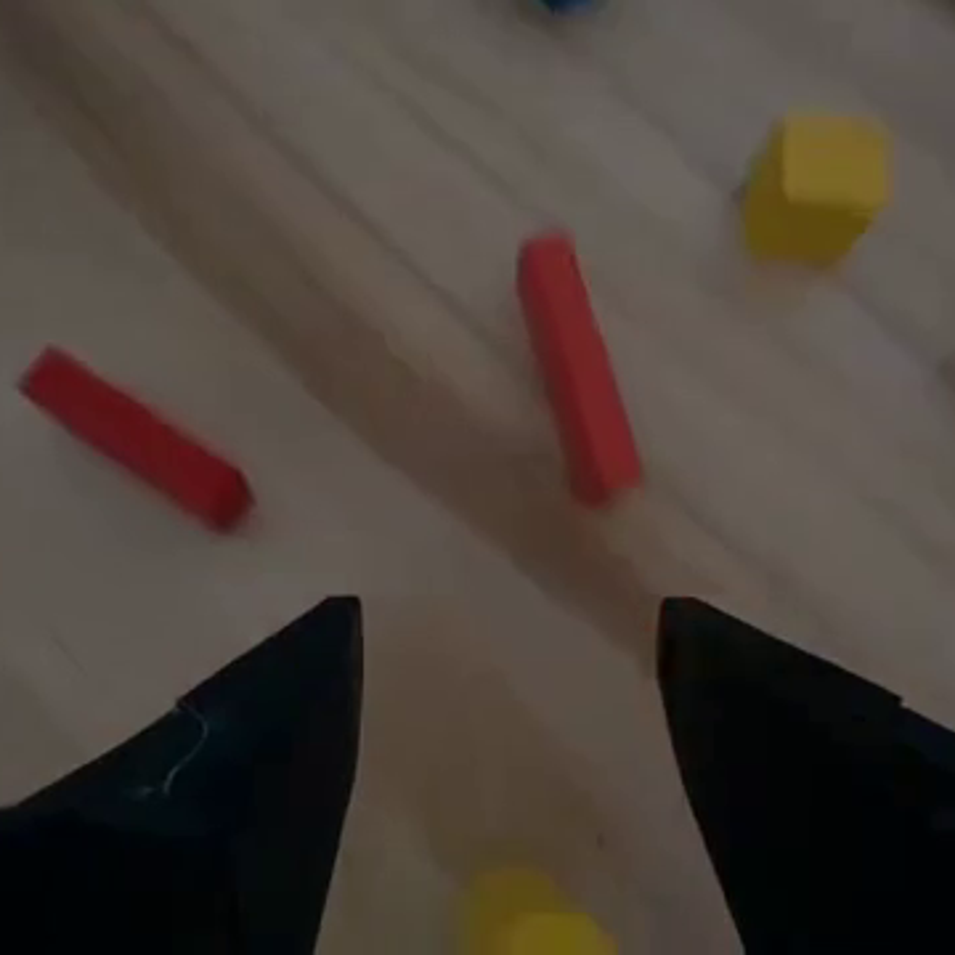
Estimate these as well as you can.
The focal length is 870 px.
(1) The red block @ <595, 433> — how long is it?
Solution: 74 millimetres.
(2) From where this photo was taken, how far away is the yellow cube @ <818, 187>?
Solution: 239 millimetres.
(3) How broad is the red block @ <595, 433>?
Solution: 18 millimetres.
